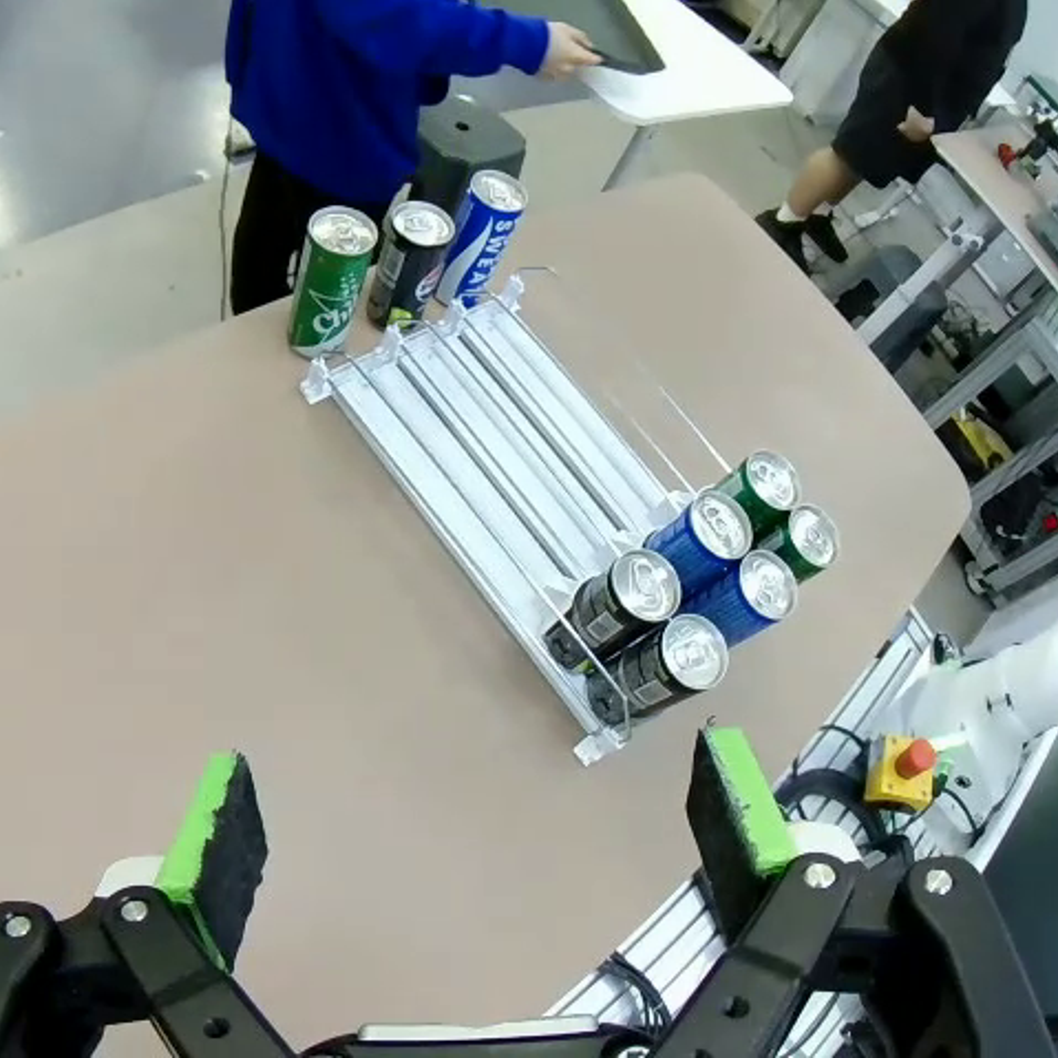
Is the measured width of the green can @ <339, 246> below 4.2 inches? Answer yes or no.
yes
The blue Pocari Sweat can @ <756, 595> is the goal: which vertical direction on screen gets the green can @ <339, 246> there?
down
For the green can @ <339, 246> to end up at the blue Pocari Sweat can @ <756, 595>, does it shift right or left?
right
